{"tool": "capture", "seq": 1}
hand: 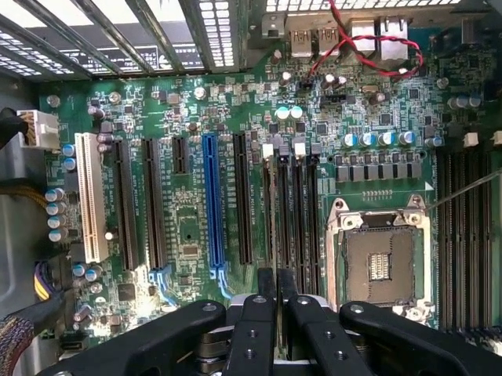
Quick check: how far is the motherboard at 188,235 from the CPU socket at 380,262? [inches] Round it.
about 6 inches

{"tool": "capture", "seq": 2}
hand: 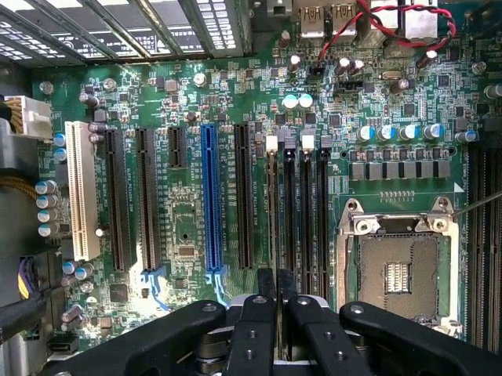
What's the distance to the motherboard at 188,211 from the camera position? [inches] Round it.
about 8 inches

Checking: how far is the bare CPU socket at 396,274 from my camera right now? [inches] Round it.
about 8 inches

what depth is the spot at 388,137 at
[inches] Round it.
about 7 inches

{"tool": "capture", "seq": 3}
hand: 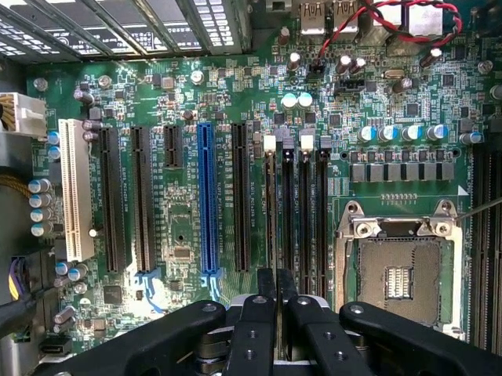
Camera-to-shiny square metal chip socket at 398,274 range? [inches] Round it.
about 7 inches

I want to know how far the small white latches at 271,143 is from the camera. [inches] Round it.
about 7 inches

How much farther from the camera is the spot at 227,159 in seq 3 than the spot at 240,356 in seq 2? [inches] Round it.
5 inches

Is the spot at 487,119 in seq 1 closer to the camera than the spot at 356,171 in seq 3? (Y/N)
N

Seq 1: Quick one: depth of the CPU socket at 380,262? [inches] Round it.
about 9 inches

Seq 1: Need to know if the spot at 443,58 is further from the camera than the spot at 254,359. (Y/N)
Y

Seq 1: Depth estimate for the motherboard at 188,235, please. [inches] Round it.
about 9 inches

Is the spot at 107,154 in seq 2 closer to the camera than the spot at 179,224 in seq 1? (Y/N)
Y

